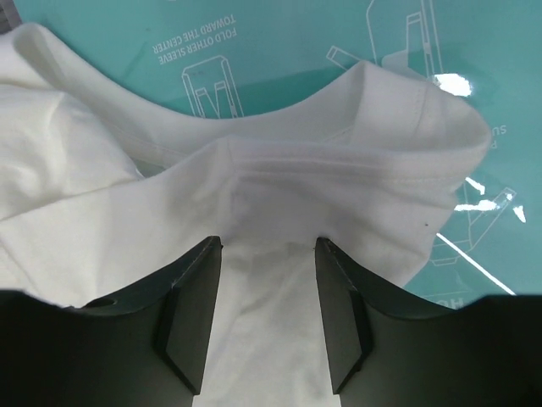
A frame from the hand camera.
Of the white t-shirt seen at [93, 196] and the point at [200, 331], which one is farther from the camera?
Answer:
white t-shirt seen at [93, 196]
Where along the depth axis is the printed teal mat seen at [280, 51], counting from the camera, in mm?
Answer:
137
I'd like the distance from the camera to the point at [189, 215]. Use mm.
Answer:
151
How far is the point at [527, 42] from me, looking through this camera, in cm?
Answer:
11.8
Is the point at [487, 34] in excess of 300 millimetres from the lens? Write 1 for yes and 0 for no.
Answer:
0
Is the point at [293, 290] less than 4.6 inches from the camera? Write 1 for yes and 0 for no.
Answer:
0
